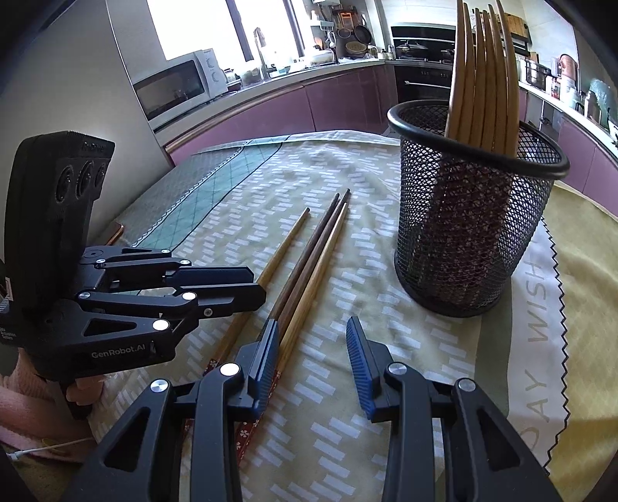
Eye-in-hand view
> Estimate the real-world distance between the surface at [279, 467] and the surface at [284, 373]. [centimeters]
Roughly 5.3 cm
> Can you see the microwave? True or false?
True
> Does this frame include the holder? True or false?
True
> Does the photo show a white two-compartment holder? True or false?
False
